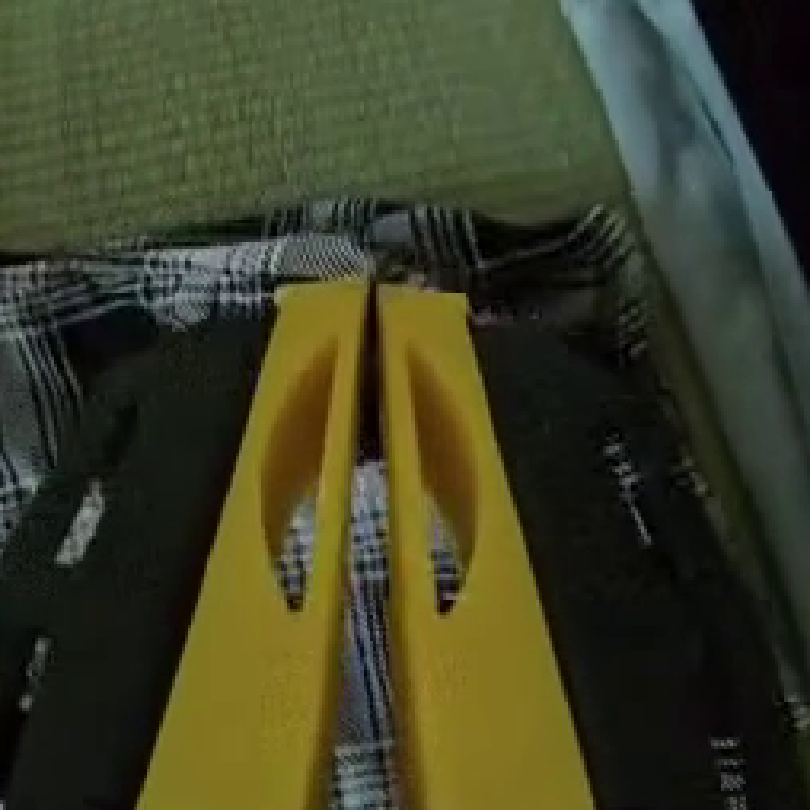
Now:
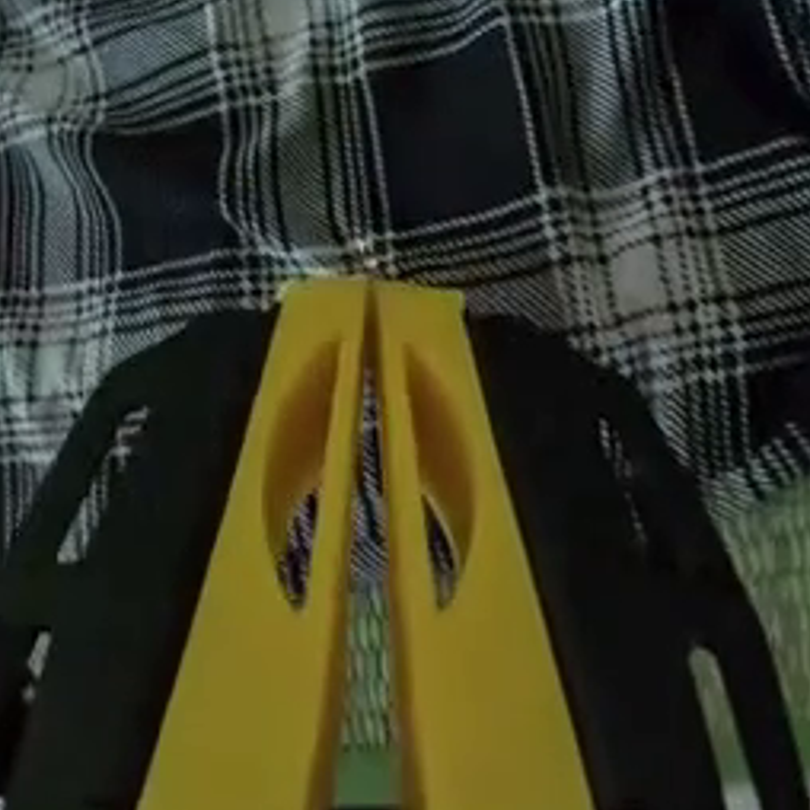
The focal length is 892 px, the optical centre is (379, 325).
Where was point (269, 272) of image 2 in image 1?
hidden
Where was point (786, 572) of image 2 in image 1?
out of view
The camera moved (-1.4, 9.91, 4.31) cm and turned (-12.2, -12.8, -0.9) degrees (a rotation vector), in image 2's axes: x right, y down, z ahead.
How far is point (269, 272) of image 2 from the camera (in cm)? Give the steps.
In image 1: hidden, so can't triangulate
Depth by eye: about 22.5 cm
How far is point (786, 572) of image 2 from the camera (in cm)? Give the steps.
In image 1: out of view, so can't triangulate
Depth by eye: about 19.3 cm
